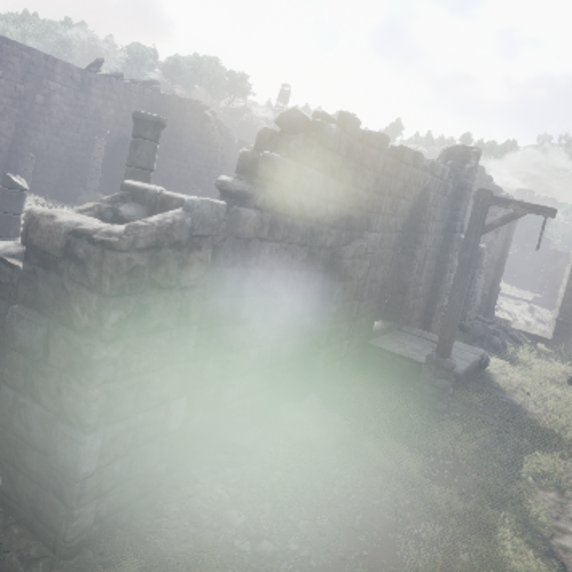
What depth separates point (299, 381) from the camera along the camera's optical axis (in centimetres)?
995

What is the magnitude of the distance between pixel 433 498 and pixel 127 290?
17.6 ft

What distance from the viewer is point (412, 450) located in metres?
9.24

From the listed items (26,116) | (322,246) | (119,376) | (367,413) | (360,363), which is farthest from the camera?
(26,116)

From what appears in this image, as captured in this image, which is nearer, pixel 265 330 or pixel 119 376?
pixel 119 376

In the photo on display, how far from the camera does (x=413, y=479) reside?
8148 millimetres

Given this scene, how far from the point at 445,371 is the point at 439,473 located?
260cm

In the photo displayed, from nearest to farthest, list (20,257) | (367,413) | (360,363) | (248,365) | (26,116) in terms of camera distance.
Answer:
1. (20,257)
2. (248,365)
3. (367,413)
4. (360,363)
5. (26,116)

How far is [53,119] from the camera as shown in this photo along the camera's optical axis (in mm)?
24953

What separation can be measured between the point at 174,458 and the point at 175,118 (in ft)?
87.5

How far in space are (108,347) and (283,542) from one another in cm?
313

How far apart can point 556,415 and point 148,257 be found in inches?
459

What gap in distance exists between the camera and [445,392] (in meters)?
10.8

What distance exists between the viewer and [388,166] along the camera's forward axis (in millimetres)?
10661

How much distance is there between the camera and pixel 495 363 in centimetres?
1721

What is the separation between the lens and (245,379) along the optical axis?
808 cm

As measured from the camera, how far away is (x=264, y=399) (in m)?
8.86

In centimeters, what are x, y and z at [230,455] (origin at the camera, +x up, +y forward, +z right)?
(-240, 771, -80)

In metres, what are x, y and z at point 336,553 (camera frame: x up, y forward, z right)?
(-3.03, 6.24, 0.58)

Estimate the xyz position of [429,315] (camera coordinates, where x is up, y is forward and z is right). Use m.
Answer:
(-0.92, 17.42, 4.83)

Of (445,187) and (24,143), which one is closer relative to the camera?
(445,187)

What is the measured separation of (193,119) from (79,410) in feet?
88.3
